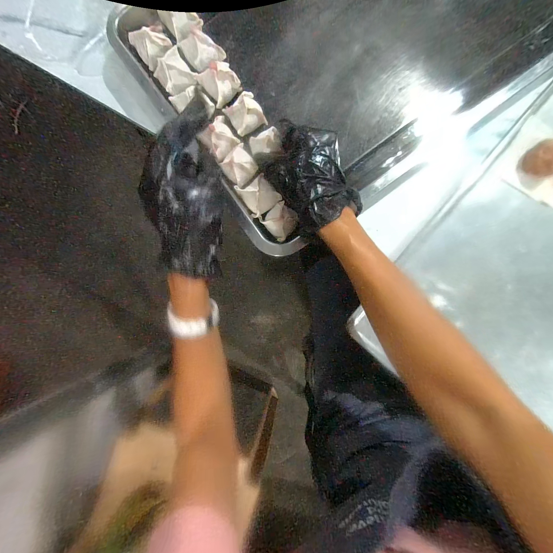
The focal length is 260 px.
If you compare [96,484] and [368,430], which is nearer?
[368,430]

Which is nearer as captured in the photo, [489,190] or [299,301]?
[489,190]

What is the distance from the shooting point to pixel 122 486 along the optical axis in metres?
0.643

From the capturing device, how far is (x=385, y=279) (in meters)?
0.241

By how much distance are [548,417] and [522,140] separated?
35.6cm

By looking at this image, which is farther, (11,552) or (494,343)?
(11,552)

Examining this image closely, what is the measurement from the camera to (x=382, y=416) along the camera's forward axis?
1.238ft

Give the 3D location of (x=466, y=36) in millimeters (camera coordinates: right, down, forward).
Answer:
(252, -319, 350)

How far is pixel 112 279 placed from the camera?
71.3 centimetres

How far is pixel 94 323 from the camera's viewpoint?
653 mm

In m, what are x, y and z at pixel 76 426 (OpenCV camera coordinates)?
(-0.455, 0.342, 0.581)

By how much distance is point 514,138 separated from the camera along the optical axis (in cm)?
33.3

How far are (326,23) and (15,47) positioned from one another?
44.2cm

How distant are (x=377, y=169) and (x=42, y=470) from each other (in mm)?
810

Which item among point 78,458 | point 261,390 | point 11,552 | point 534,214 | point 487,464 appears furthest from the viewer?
point 261,390

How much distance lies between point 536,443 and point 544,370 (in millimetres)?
242

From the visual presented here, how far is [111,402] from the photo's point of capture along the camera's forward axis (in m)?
0.666

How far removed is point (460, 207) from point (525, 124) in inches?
5.10

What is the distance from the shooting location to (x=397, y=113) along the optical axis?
1.116ft

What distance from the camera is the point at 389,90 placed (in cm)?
34.2

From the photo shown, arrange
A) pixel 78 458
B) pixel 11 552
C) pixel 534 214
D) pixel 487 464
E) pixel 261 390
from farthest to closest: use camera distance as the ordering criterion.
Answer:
pixel 261 390 > pixel 78 458 > pixel 11 552 > pixel 534 214 > pixel 487 464

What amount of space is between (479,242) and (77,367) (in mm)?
815

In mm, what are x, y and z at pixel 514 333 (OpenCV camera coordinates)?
(306, 73, 343)
